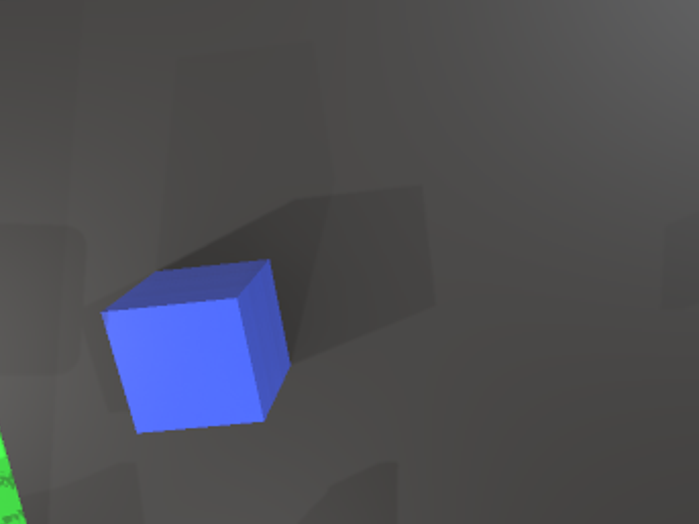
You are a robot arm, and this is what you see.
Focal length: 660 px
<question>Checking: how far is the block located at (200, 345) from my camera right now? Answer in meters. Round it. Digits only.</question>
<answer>0.15</answer>
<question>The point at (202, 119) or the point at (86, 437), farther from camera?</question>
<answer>point at (86, 437)</answer>
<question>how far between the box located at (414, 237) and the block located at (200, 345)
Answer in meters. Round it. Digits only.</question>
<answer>0.06</answer>
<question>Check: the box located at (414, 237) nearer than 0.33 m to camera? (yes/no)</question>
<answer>yes</answer>
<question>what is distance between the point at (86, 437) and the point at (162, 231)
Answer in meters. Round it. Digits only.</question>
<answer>0.07</answer>
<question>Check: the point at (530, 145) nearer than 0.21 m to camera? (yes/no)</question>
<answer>yes</answer>
